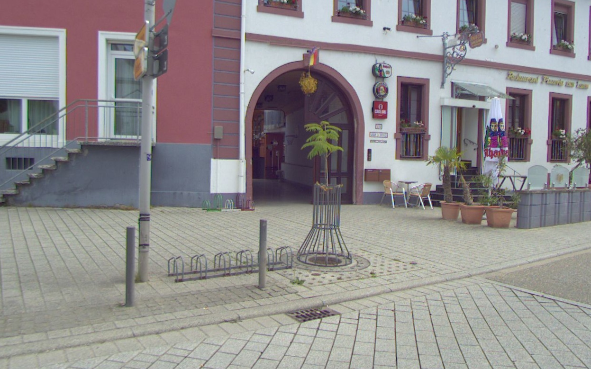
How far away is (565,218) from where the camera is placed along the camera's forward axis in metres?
11.9

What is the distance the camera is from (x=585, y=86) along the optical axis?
18095 millimetres

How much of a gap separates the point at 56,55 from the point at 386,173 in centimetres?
953

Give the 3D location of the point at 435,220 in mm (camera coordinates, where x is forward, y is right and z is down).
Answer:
(10792, 3210, 776)

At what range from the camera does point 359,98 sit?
13793 millimetres

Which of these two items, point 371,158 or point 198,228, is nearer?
point 198,228

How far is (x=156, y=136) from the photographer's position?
11789 millimetres

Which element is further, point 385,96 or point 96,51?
point 385,96

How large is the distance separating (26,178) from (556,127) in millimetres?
17394

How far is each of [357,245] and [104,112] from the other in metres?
7.59

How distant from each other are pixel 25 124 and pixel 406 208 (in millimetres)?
10116

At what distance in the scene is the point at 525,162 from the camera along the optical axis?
1696 cm

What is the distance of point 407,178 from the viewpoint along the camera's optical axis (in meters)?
13.9

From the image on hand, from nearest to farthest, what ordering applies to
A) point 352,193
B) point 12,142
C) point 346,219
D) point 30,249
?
point 30,249 → point 346,219 → point 12,142 → point 352,193

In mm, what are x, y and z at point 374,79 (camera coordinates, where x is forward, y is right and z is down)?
(13852, 2347, -3016)

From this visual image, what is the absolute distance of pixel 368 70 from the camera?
13857 mm

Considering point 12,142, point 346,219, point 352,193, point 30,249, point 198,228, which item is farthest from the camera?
point 352,193

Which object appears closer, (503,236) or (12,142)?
(503,236)

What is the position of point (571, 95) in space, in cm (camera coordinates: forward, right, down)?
(1786, 1053, -325)

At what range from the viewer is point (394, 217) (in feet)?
36.1

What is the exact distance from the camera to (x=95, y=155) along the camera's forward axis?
10.6 metres

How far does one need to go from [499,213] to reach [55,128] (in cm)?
1072

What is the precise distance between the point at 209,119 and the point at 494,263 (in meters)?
7.66
